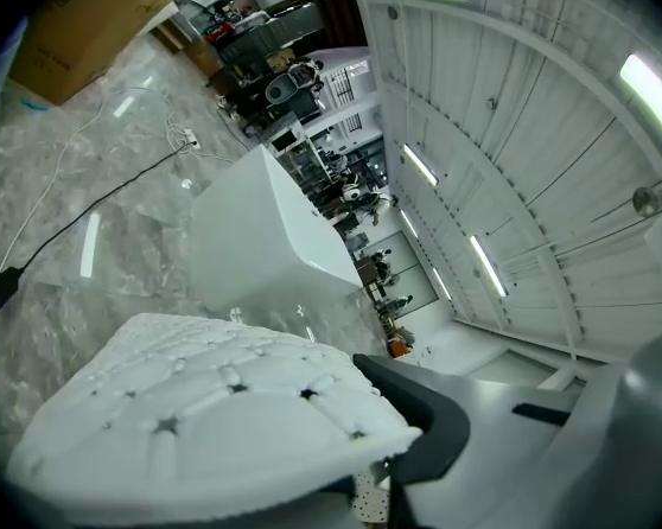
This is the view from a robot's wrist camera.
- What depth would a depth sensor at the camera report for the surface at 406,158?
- 12.7 feet.
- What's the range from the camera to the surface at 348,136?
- 17.6 feet, roughly.
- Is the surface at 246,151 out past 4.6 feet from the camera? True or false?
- true
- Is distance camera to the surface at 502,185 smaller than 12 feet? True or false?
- true
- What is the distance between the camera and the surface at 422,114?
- The surface at 422,114 sits about 8.6 feet away.
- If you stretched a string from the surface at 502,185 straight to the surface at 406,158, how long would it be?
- Estimated: 9.0 feet.
